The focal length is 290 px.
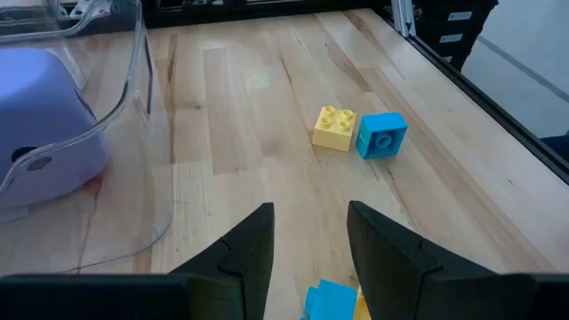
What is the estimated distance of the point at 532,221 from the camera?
0.205 meters

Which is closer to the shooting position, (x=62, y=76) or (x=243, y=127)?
(x=62, y=76)

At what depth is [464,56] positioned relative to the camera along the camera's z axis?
565 millimetres

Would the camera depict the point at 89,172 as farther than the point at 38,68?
Yes

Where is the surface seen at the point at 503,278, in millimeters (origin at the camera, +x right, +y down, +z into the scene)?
(29, 16, 38)

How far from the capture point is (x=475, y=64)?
6.168 ft

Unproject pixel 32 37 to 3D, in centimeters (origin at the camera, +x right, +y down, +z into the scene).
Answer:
(-34.3, -16.9, 38.4)

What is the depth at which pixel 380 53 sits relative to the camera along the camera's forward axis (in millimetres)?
368

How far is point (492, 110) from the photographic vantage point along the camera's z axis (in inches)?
11.49

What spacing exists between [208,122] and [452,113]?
242mm

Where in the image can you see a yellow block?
[335,126]

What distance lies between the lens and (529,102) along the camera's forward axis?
1.588 m

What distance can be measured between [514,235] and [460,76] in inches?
8.11

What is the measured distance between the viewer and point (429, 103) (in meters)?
0.297

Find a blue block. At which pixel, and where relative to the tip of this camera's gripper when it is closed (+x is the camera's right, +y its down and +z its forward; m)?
(331, 300), offset (0.012, 0.049, 0.031)

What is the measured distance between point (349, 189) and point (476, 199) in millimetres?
96

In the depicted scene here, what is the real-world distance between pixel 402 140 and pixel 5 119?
269 mm

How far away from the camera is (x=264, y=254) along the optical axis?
82mm

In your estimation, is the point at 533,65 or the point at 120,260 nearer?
the point at 120,260
